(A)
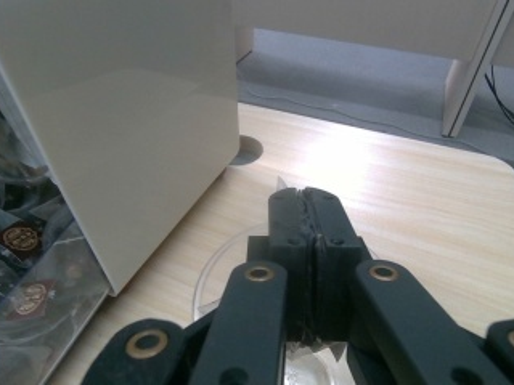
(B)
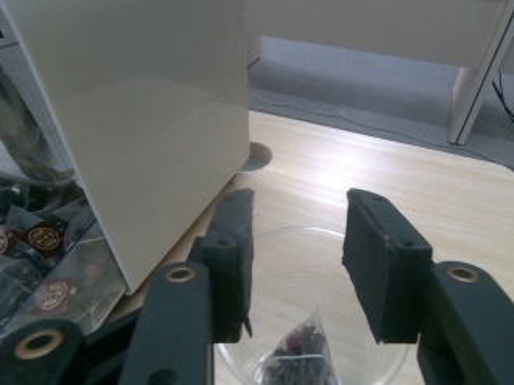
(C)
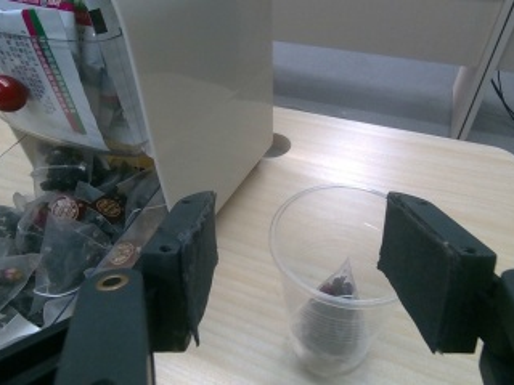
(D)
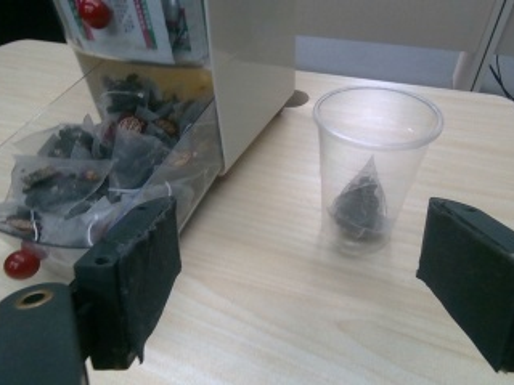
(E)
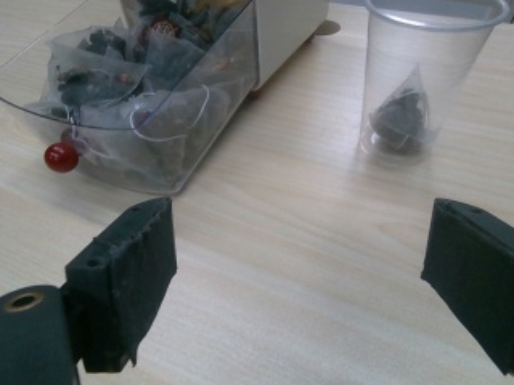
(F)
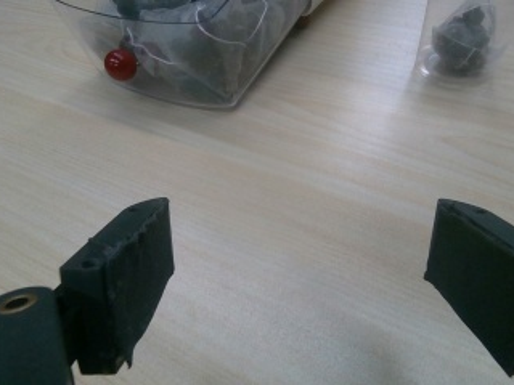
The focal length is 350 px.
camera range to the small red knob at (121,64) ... 20 centimeters
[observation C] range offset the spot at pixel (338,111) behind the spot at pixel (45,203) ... 151 centimeters
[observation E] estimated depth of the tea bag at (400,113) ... 20 centimeters
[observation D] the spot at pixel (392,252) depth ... 24 centimeters
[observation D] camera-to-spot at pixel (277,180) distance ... 30 centimeters
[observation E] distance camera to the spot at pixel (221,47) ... 22 centimeters
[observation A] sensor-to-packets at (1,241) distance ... 18 centimeters
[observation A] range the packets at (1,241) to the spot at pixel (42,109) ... 10 centimeters
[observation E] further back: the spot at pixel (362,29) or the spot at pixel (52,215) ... the spot at pixel (362,29)
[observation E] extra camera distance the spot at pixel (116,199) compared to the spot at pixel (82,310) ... 16 centimeters
